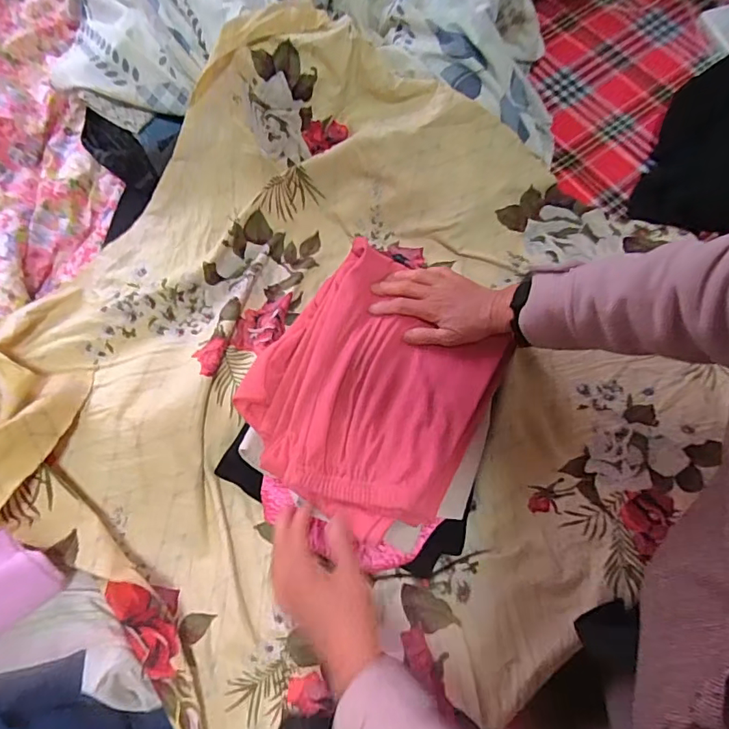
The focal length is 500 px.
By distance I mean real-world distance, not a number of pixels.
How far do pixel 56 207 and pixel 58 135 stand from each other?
155 mm

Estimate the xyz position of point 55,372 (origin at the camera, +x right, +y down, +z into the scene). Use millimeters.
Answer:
(-385, 10, 624)

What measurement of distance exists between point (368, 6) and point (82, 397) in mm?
670

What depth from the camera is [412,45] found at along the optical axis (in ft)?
2.224

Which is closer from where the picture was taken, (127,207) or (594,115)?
(127,207)

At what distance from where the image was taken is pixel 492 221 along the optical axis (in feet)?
2.404

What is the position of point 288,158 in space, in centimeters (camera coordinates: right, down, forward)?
(-10.9, -29.6, 71.9)

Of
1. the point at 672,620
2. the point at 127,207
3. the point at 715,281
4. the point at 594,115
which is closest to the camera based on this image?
the point at 672,620

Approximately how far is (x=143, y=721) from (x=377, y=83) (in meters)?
0.806

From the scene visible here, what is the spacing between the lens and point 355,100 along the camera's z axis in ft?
2.261

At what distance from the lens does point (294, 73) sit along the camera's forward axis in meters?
0.650

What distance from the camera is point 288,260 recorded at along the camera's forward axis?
0.726 metres

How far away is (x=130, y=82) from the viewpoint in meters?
0.685

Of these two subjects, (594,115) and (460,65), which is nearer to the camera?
(460,65)

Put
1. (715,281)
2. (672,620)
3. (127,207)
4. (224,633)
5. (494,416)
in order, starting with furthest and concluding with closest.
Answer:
1. (127,207)
2. (494,416)
3. (224,633)
4. (715,281)
5. (672,620)

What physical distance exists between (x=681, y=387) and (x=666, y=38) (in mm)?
686

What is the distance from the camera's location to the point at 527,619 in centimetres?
56.0

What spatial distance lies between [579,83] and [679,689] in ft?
3.075

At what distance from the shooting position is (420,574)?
1.869 ft

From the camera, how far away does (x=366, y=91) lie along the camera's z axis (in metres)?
0.684

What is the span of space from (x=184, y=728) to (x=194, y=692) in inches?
1.24

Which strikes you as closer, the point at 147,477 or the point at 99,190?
the point at 147,477

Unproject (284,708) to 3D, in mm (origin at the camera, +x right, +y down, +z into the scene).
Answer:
(-86, 368, 536)
